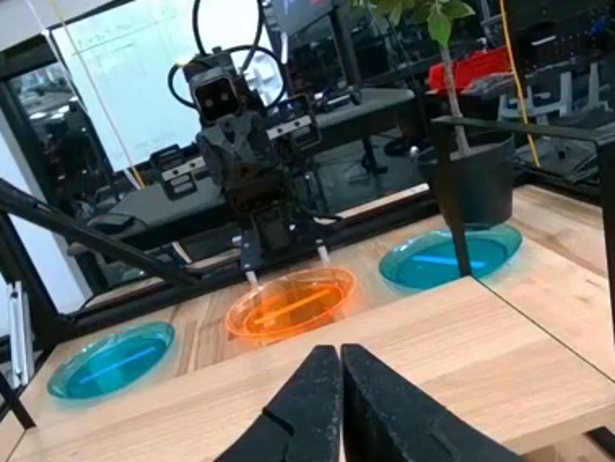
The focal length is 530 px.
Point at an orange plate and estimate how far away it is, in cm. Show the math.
Position in the image: (296, 301)
Edge pixels: (229, 327), (356, 281)
Size in the image = sqrt((356 - 229)**2 + (327 - 281)**2) = 135 px
Actual size ~ 15.5 cm
Distance from the camera = focal length * actual size / size in the image = 530 * 15.5 / 135 = 60.9 cm
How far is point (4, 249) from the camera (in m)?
0.71
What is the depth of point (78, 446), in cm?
39.7
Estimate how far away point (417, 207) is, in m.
0.77
